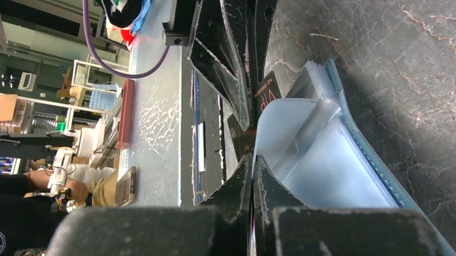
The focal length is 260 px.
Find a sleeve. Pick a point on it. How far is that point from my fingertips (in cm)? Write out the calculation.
Where the fingertips would meet: pixel (253, 160), depth ≈ 15.0 cm
Sleeve: pixel (15, 186), depth ≈ 95.3 cm
Ahead = object depth − fingertip depth = 95.3 − 15.0 = 80.3 cm
Right of the fingertips ≈ -88.0 cm
Down from the fingertips ≈ 18.5 cm
Distance = √(ahead² + right² + down²) = √(80.3² + (-88.0)² + 18.5²) = 120.6 cm
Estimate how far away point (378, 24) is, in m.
0.177
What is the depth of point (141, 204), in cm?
52.9
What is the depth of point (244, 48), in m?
0.175
